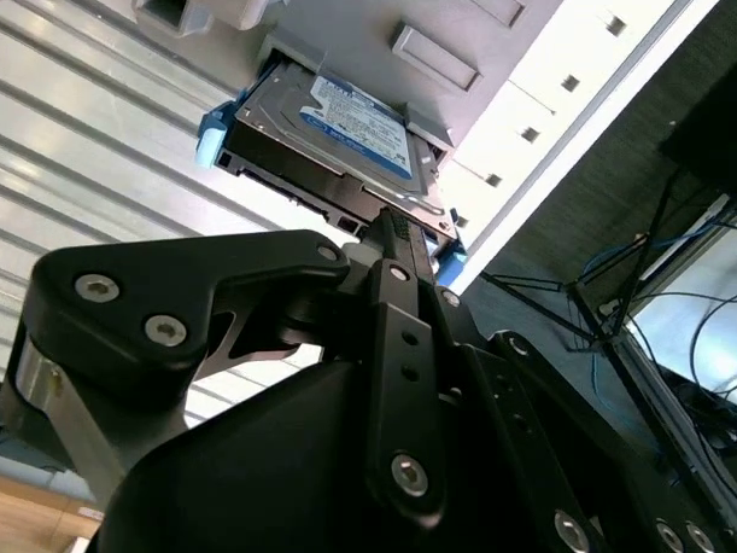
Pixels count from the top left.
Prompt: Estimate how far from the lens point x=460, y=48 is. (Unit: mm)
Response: 290 mm

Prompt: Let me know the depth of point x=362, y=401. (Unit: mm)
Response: 79 mm

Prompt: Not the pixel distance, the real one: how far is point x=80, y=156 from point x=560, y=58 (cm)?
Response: 33.4 cm

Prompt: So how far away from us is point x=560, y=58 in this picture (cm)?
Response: 30.2 cm

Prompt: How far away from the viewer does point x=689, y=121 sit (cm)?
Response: 111.2 cm

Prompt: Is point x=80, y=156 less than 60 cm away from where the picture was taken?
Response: Yes

